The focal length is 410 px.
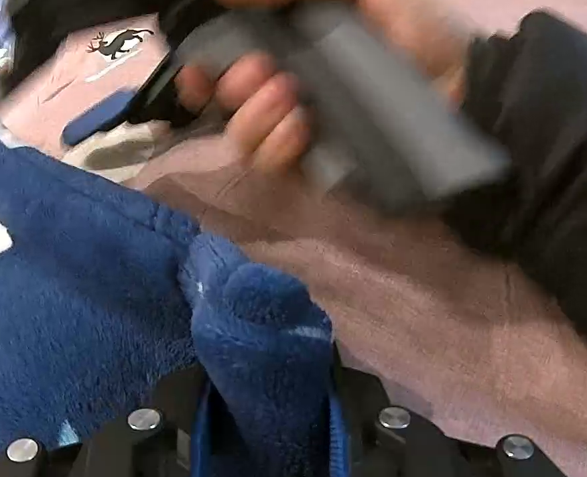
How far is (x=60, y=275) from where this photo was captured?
129 millimetres

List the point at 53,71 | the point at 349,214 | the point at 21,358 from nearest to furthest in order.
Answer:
the point at 21,358 < the point at 349,214 < the point at 53,71

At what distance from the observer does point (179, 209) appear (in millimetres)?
188

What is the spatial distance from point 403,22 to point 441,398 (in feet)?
0.375

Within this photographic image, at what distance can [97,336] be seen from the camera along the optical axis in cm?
11.6

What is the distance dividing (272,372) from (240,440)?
0.88 inches

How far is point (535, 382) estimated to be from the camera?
119 mm

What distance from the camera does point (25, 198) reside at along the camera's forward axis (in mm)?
149

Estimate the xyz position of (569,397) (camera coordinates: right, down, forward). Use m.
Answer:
(0.097, 0.055, 0.113)

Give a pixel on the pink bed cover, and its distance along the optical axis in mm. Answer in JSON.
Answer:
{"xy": [445, 338], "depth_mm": 135}

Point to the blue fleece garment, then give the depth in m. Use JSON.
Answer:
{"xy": [9, 311], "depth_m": 0.123}

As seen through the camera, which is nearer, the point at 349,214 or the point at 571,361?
the point at 571,361

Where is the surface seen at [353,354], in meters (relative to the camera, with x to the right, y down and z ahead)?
(0.021, 0.040, 0.136)

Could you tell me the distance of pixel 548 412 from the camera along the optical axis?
0.112 m

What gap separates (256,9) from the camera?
111mm

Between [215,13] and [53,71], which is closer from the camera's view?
[215,13]

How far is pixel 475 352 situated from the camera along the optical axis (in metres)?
0.130

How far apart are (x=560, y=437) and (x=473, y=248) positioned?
8.0 cm

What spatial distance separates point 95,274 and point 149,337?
0.032 meters
